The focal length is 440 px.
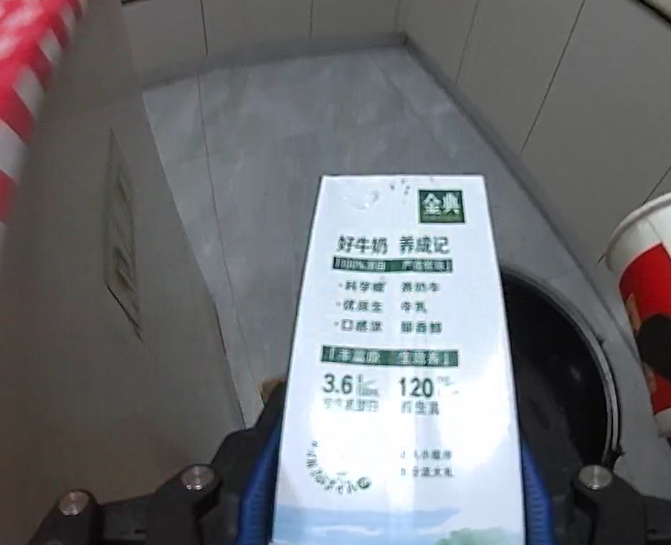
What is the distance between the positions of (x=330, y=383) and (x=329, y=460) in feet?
0.06

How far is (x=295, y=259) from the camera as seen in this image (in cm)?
116.9

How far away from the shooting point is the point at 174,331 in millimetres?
513

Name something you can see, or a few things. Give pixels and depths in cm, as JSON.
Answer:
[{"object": "round black trash bin", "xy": [565, 367], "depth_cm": 33.9}]

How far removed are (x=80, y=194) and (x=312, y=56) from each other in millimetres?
1733

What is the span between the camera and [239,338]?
1036 millimetres

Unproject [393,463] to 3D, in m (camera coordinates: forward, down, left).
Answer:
(0.081, 0.038, -0.011)

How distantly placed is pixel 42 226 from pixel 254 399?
82.2cm

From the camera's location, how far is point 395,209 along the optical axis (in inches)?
4.85

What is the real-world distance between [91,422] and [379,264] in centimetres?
18.2

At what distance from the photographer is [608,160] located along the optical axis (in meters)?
0.93

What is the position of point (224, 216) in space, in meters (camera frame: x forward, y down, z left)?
(1.245, -0.163, 0.327)

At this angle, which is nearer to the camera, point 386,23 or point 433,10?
point 433,10

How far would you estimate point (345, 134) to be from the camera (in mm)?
1460

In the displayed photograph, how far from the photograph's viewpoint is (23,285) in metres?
0.15

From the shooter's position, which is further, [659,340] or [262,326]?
[262,326]

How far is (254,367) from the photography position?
0.99 metres

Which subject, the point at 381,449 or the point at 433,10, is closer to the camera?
the point at 381,449
